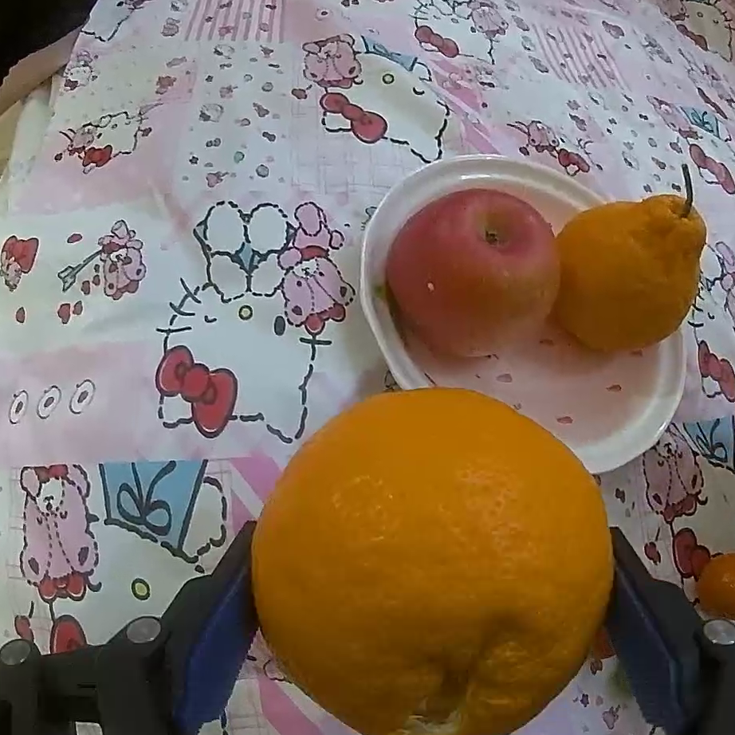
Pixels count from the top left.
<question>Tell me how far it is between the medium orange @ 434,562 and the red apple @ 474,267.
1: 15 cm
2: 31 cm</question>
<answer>1</answer>
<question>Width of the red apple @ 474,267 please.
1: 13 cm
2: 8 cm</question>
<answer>2</answer>
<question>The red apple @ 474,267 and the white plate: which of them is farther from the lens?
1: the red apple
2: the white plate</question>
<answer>2</answer>
